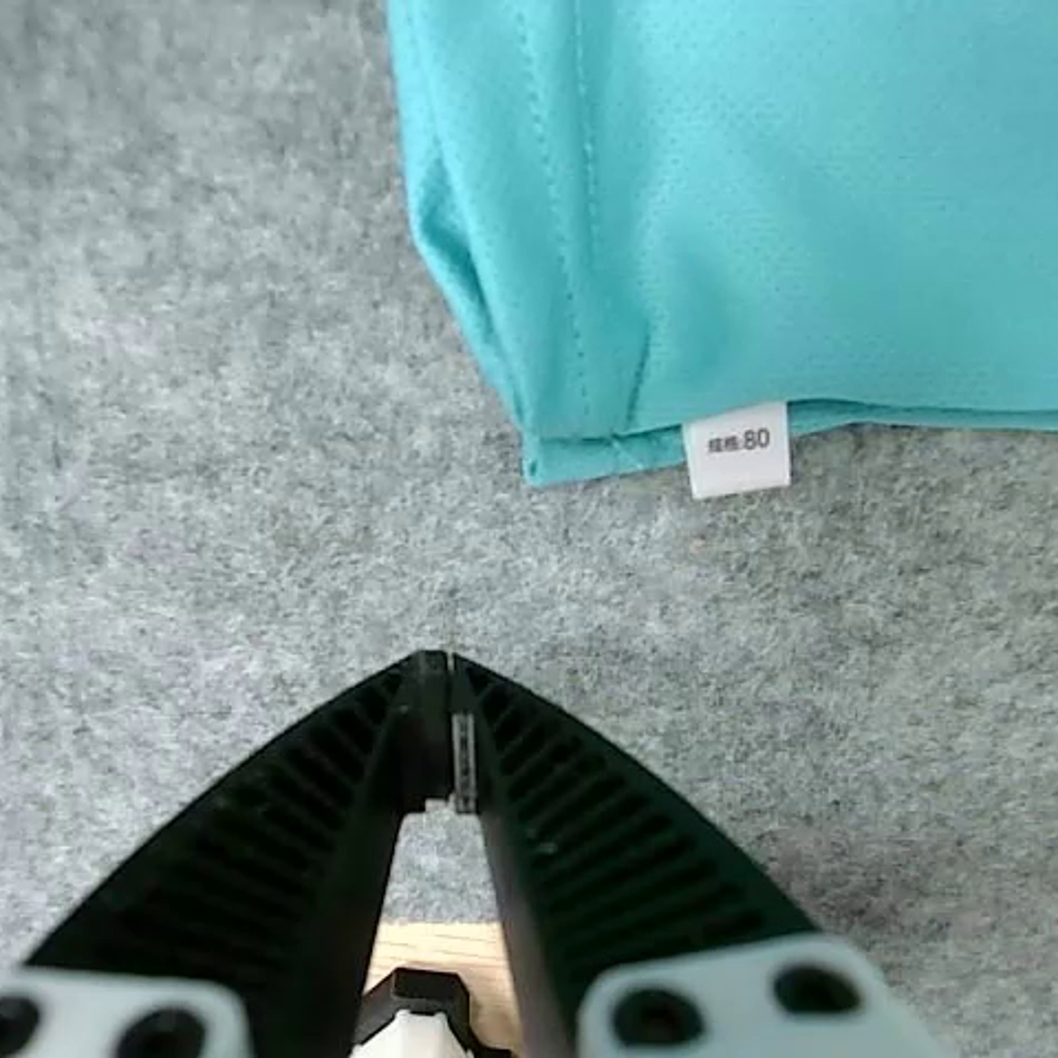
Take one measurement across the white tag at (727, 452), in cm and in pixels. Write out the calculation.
Actual size: about 1.6 cm
Endpoints: (685, 460), (789, 442)
Size in the image = sqrt((789 - 685)^2 + (460 - 442)^2) = 106 px
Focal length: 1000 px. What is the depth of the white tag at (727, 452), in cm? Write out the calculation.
Depth = focal length * actual size / size in the image = 1000 * 1.6 / 106 = 15.1 cm
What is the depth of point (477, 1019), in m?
0.229
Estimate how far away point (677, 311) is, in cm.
13.0
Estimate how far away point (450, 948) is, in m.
0.216
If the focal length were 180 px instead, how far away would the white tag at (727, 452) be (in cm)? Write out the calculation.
Depth = focal length * actual size / size in the image = 180 * 1.6 / 106 = 2.7 cm
